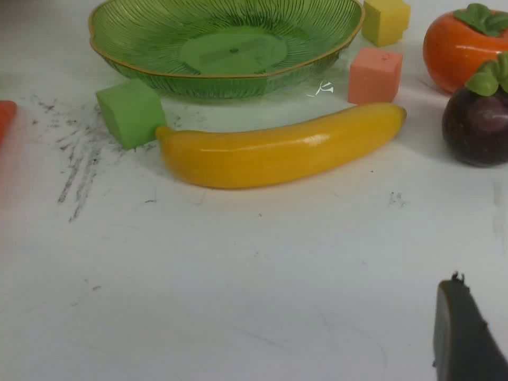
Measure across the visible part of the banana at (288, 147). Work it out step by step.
Actual span ≈ 16.4 cm
Edge pixels: (164, 161), (395, 136)
Span in the image = sqrt((395 - 164)^2 + (161 - 136)^2) = 232 px
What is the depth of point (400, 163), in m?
0.35
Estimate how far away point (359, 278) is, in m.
0.27
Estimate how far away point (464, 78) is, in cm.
38.5
